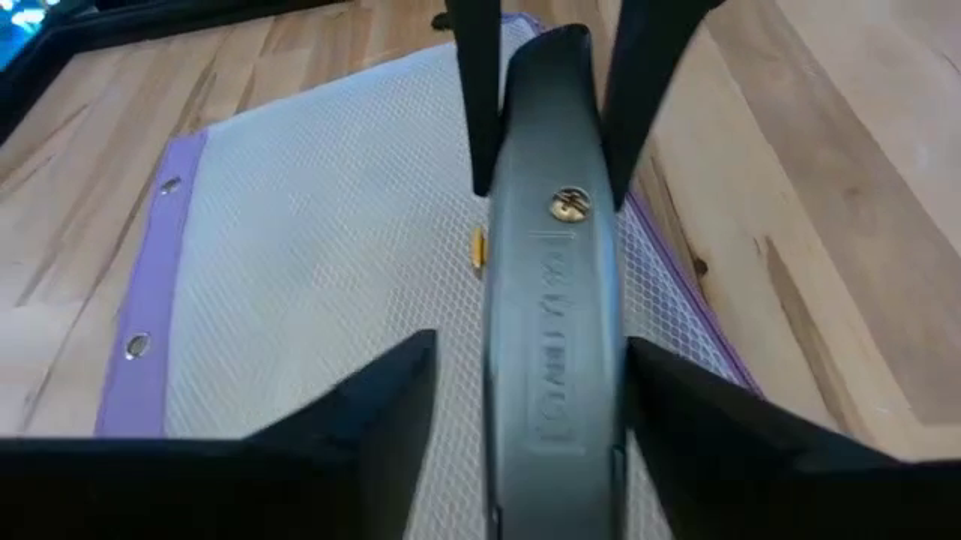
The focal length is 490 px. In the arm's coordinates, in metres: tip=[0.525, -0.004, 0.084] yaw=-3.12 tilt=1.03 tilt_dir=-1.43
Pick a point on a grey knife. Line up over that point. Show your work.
Grey knife: pixel (551, 302)
Where the gripper would land: (529, 359)
Offset right in the image ≈ 0.007 m
Offset up in the image ≈ 0.002 m
Image right, in the arm's axes = (cos(yaw), sin(yaw)) = (cos(-3.12), sin(-3.12)) = (-1.000, -0.022)
Image up, in the arm's axes = (-sin(yaw), cos(yaw)) = (0.022, -1.000)
Move = offset right * image right + offset up * image up = 0.007 * (-1.000, -0.022) + 0.002 * (0.022, -1.000) = (-0.007, -0.002) m
Goal = tip + move = (0.525, -0.004) + (-0.007, -0.002) = (0.518, -0.006) m
Length of the move = sqrt((-0.007)^2 + (-0.002)^2) = 0.007 m
Lined up before the move (within 0.02 m)? 0.007 < 0.02, so yes
